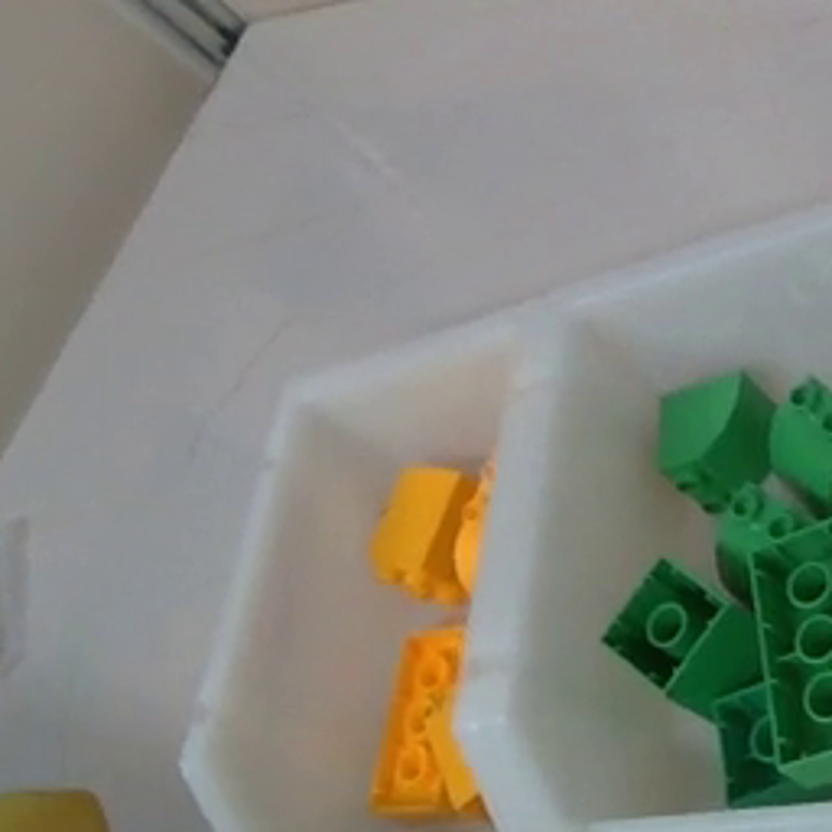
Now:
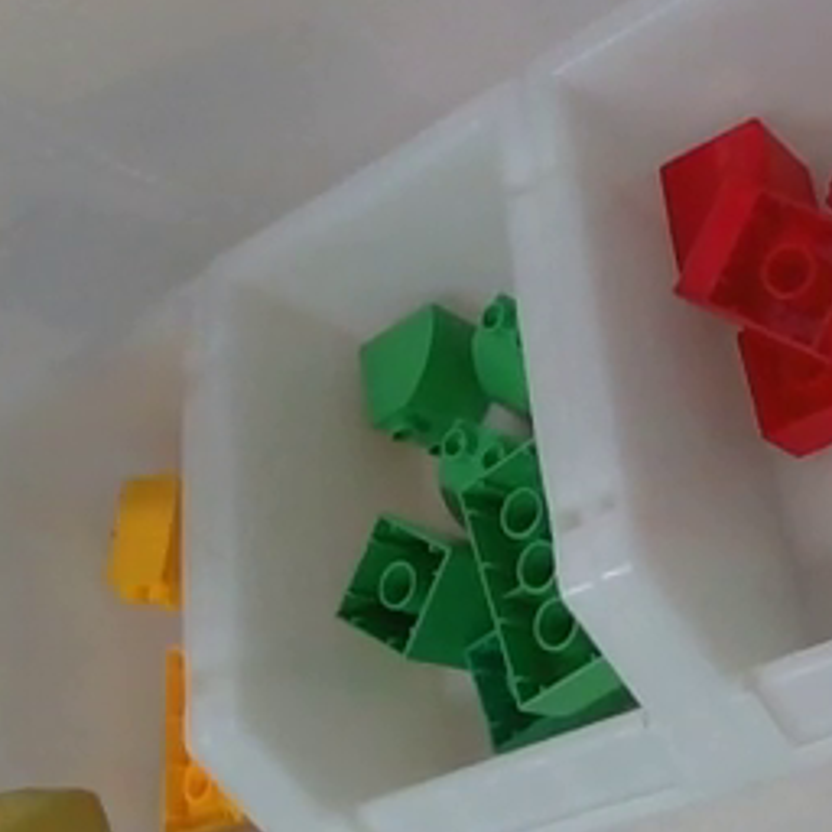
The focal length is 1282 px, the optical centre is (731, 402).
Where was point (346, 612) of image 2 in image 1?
[611, 639]
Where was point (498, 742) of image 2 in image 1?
[733, 796]
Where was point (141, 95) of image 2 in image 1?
[471, 122]
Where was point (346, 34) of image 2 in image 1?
[682, 106]
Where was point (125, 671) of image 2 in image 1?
[364, 643]
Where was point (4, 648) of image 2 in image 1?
[274, 596]
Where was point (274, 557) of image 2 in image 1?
[560, 571]
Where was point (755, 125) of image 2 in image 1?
out of view
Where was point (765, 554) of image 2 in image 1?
out of view
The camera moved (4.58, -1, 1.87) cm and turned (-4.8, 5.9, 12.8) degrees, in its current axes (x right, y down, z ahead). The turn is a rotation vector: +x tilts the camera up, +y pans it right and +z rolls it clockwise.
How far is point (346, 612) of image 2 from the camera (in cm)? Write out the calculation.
In image 1: (611, 639)
Lens distortion: small
Corrected for the turn = (611, 639) rotated by (4.8, -5.9, -12.8) degrees = (523, 568)
Parallax in x = 523 - 346 = 177 px
Pixels from centre = 523 - 731 = -208 px
Depth = (focal length * move right - pixels from centre * move ahead) / parallax = (1282 * 4.58 - (-208) * 1.87) / 177 = (5871.56 - (-388.96)) / 177 = 6260.52 / 177 = 35.4 cm
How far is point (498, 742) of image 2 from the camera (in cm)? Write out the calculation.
In image 1: (733, 796)
Lens distortion: small
Corrected for the turn = (733, 796) rotated by (4.8, -5.9, -12.8) degrees = (677, 687)
Parallax in x = 677 - 498 = 179 px
Pixels from centre = 677 - 731 = -54 px
Depth = (focal length * move right - pixels from centre * move ahead) / parallax = (1282 * 4.58 - (-54) * 1.87) / 179 = (5871.56 - (-100.98)) / 179 = 5972.54 / 179 = 33.4 cm
